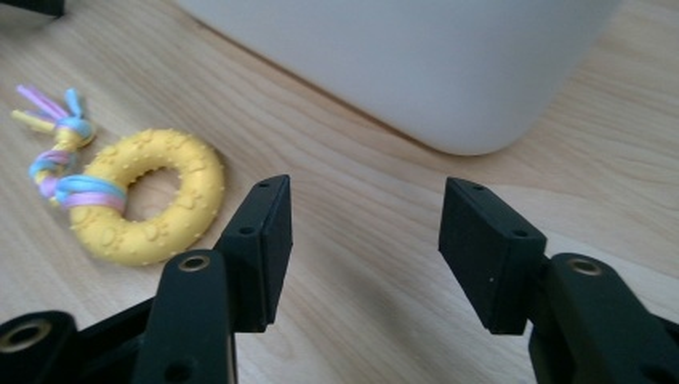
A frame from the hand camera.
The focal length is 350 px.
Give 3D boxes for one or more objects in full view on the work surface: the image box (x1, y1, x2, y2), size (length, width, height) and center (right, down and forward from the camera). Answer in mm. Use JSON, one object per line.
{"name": "yellow ring toy", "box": [13, 86, 224, 266], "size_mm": [148, 64, 24], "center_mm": [-125, -13, 173]}

